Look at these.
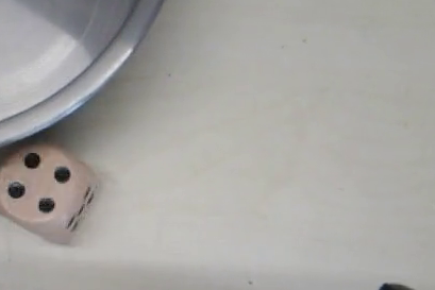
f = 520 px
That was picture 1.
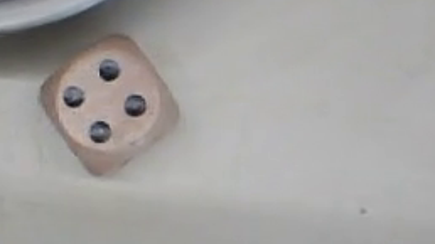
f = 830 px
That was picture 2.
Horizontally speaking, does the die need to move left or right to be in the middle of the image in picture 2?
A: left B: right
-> B
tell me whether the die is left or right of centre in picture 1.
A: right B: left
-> B
